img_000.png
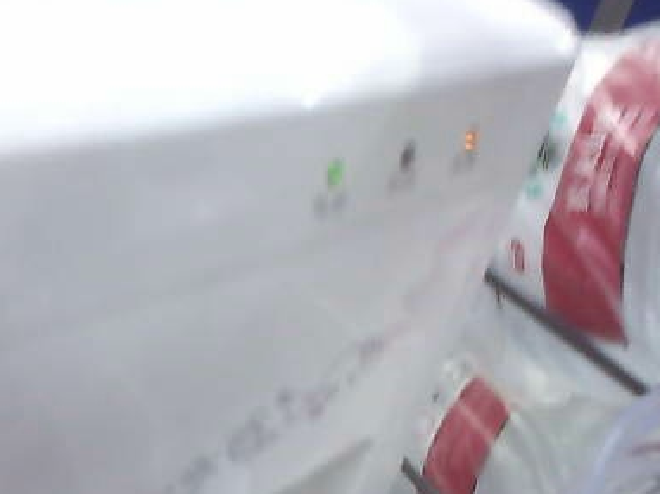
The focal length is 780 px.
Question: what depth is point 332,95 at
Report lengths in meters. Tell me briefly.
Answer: The range from the camera to point 332,95 is 0.168 m.

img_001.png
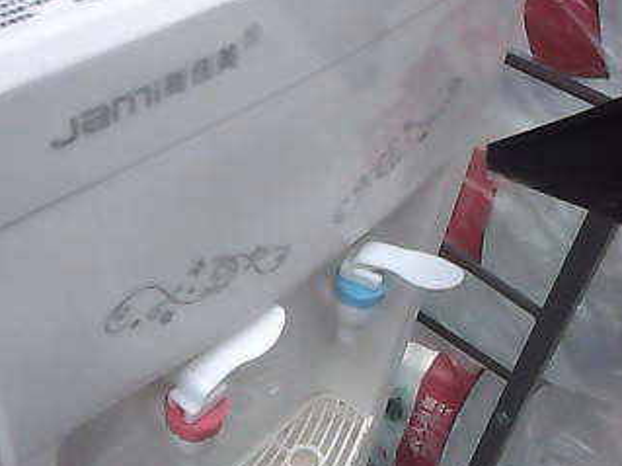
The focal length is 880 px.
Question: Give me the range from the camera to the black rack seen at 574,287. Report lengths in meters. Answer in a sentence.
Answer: The range from the camera to the black rack seen at 574,287 is 0.657 m.

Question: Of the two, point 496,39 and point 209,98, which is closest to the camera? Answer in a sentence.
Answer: In the depth comparison of point 496,39 and point 209,98, the closer one is point 209,98.

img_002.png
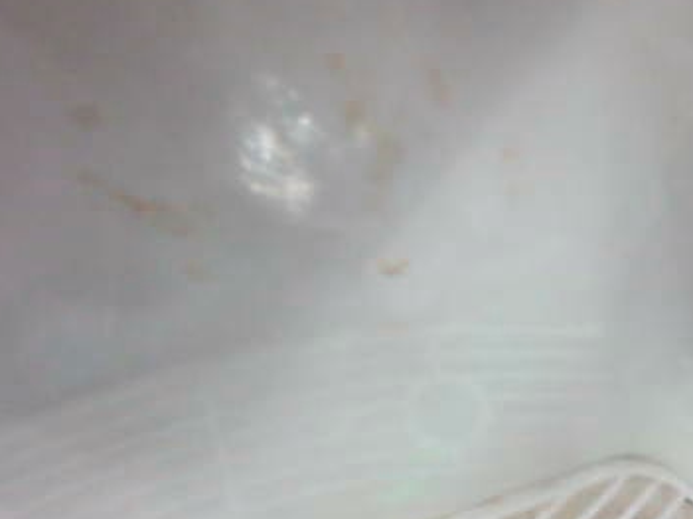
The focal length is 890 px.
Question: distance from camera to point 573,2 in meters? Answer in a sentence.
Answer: Relative to the camera, point 573,2 sits at a depth of 0.102 m.

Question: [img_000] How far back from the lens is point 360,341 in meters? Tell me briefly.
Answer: The picture puts point 360,341 at a depth of 0.233 m.

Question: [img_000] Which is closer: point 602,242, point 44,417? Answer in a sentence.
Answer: Looking at point 602,242 and point 44,417, what sits nearer the lens is point 44,417.

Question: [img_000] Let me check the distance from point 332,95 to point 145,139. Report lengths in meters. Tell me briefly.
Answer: Between point 332,95 and point 145,139, the distance is 0.044 m.

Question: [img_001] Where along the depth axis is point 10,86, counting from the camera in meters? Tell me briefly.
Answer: The scene depth at point 10,86 is 0.198 m.

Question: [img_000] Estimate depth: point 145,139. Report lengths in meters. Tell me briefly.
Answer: The distance from the camera to point 145,139 is 0.143 m.

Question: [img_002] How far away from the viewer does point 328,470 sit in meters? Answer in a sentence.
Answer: Relative to the camera, point 328,470 sits at a depth of 0.171 m.

